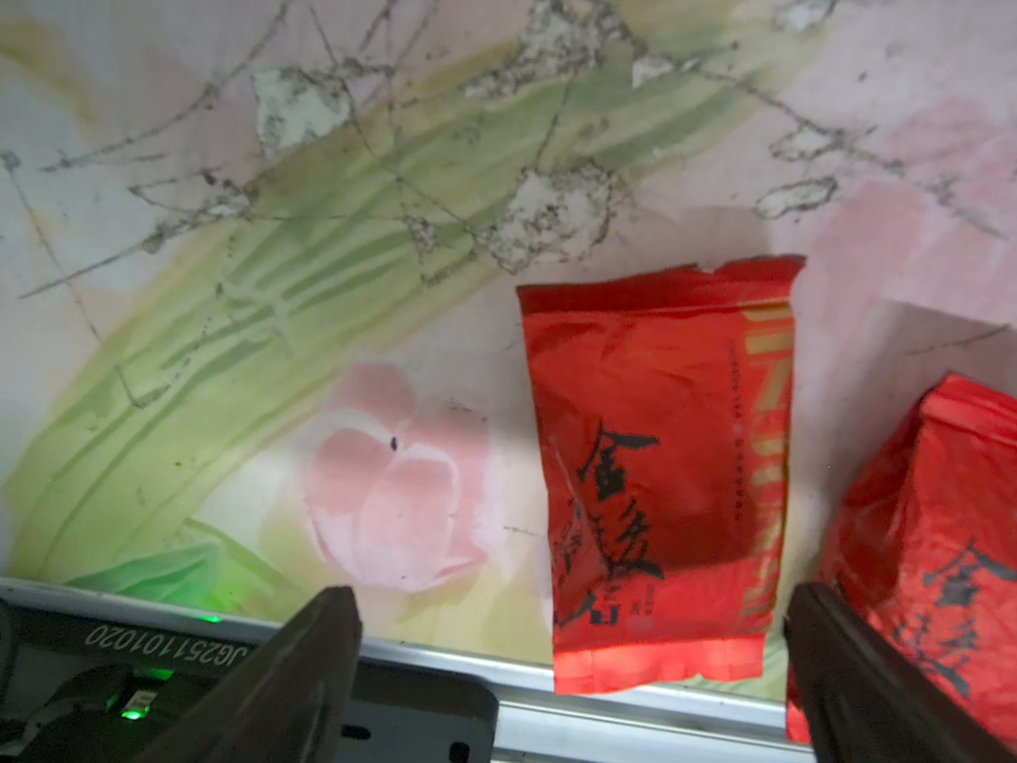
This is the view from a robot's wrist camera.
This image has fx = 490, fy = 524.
gripper aperture needed for the red tea bag at (657,354)? No need to be exact. -> approx. 2 inches
If you measured the red tea bag at (657,354) with a tape, what would you get along its longest side? No need to be exact. -> approx. 4 inches
What's the distance to the red tea bag at (657,354) from the camera position? No need to be exact. -> approx. 4 inches
